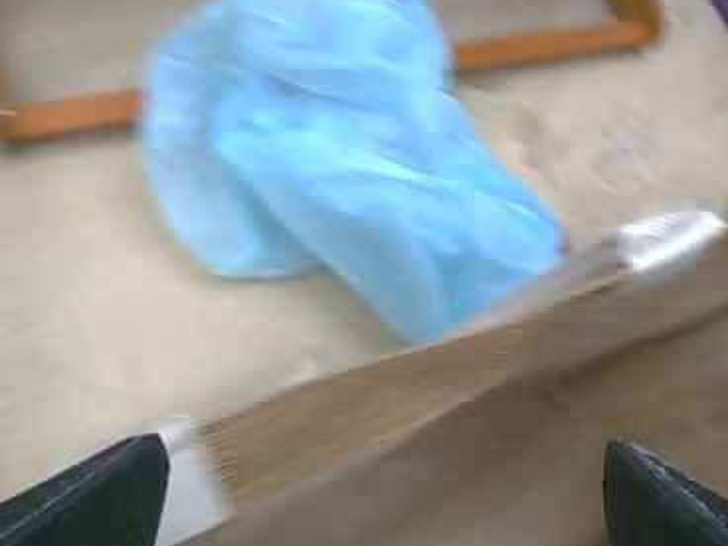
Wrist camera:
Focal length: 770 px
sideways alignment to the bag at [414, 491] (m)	right 0.004
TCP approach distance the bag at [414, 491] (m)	0.145
